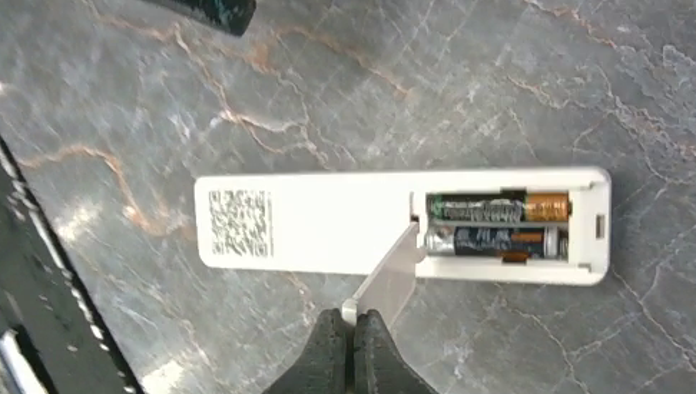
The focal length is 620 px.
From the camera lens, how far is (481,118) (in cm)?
22.0

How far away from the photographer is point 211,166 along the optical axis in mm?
266

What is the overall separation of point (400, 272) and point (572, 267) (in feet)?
0.18

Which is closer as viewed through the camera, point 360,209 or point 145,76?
point 360,209

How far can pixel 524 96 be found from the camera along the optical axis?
0.706 feet

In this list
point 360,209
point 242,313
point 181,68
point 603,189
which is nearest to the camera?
point 603,189

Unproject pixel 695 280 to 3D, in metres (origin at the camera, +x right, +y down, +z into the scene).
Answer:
(0.109, 0.026, 0.189)

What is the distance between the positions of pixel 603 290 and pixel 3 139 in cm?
29.2

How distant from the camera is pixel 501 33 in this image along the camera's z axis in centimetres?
22.0

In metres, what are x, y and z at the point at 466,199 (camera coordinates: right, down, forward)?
(0.038, 0.001, 0.198)

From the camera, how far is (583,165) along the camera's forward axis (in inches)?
8.09

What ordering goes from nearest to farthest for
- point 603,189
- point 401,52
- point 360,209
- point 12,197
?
point 603,189 → point 360,209 → point 401,52 → point 12,197

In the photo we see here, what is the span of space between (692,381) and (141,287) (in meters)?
0.22

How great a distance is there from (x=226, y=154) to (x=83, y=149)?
0.266 feet

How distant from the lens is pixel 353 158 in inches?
9.43

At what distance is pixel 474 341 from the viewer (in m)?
0.22

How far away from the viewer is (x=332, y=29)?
24.7 cm

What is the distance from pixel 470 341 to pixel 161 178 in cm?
15.2

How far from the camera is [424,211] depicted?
20.4cm

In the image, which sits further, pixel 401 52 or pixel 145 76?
pixel 145 76

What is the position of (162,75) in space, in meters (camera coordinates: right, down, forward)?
(-0.082, -0.053, 0.280)

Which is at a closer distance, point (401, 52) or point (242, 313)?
point (401, 52)
